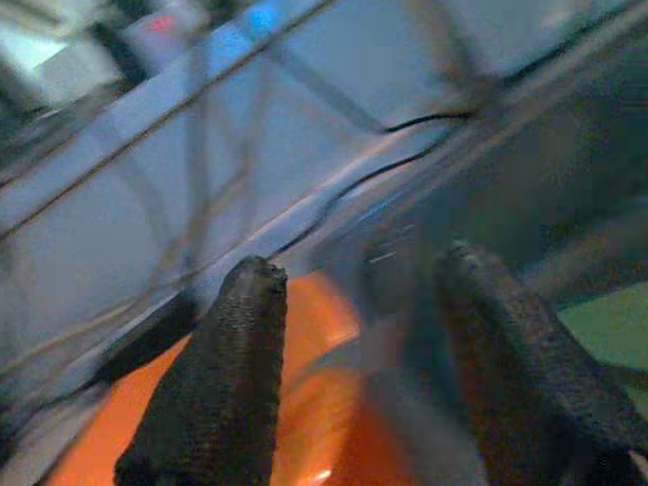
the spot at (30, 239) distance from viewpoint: 49.8 cm
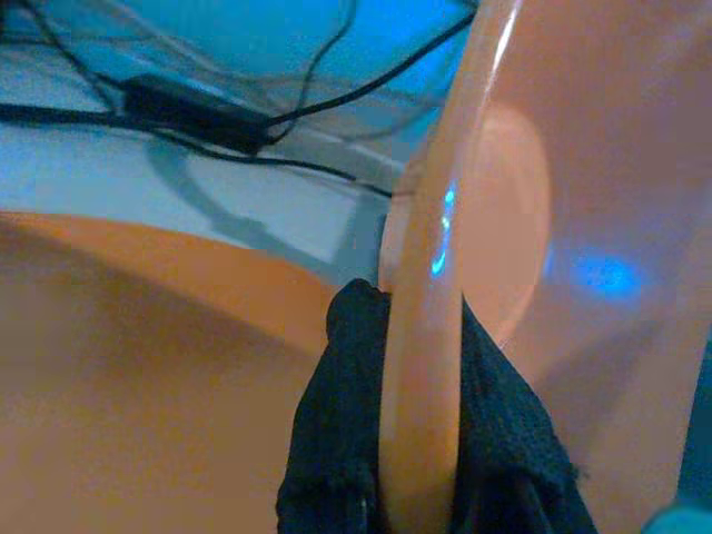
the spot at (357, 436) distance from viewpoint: 5.8 cm
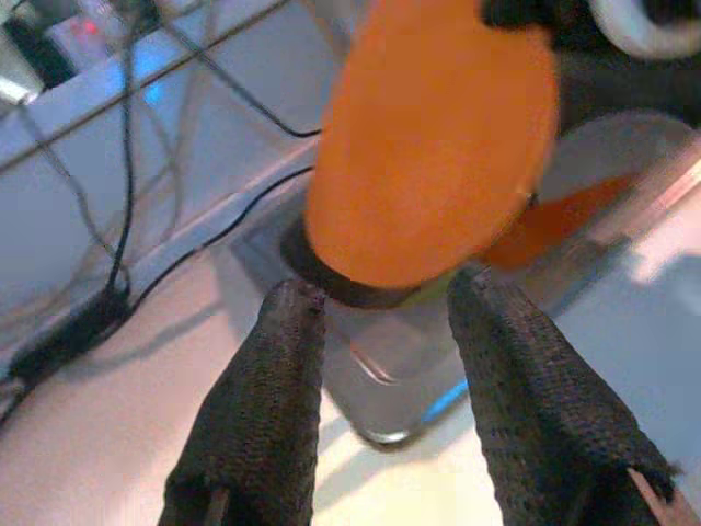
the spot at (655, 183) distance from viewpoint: 23.8 cm
